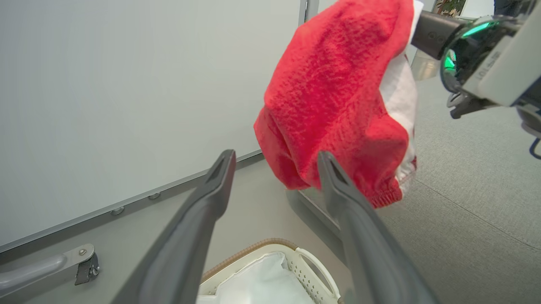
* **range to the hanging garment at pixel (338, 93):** 15.0 cm
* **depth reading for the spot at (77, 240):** 55.4 cm
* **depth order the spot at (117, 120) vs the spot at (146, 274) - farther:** The spot at (117, 120)
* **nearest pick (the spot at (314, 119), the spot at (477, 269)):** The spot at (314, 119)
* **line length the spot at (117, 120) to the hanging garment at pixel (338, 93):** 54.3 cm
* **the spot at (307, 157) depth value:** 16.5 cm
